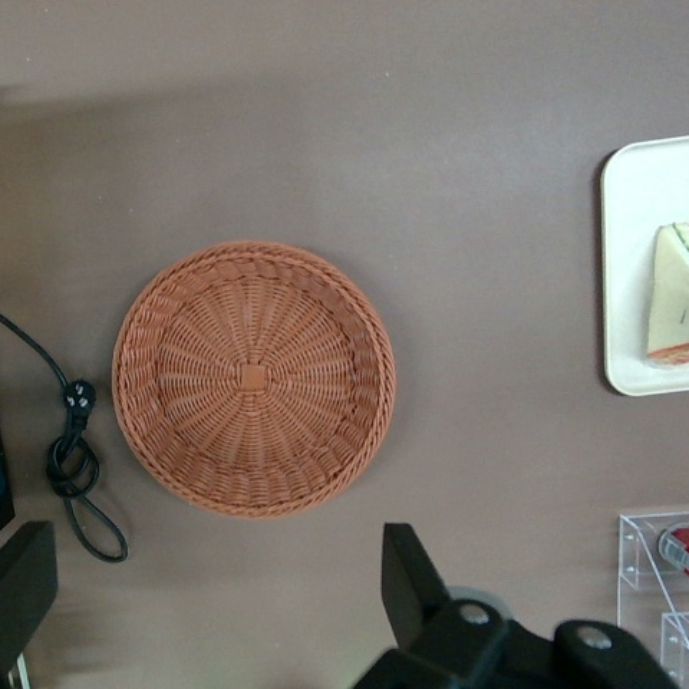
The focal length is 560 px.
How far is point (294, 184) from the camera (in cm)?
58.8
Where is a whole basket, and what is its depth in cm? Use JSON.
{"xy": [251, 378], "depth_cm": 61.2}
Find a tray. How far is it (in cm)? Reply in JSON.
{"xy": [643, 214], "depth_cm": 57.8}
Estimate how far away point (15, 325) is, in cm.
62.6
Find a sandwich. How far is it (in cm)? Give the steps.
Position in the image: (682, 293)
Opposite edges: (683, 223), (683, 363)
Size in the image = 363 - 223 = 140 px
Actual size: about 14.6 cm
Distance from the camera = focal length * actual size / size in the image = 560 * 14.6 / 140 = 58.4 cm
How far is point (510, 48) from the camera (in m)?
0.56
